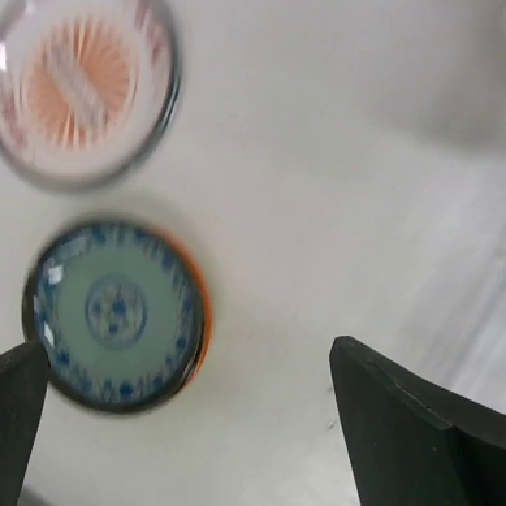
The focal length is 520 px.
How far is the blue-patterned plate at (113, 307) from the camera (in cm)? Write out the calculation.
Actual size ~ 14.9 cm
Opposite edges: (69, 229), (162, 401)
Size in pixels = sqrt((162 - 69)**2 + (401 - 229)**2) = 196 px
Distance from the camera = focal length * actual size / size in pixels = 520 * 14.9 / 196 = 39.5 cm
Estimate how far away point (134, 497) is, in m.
0.423
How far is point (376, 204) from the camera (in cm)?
36.3
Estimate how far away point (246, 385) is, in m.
0.393
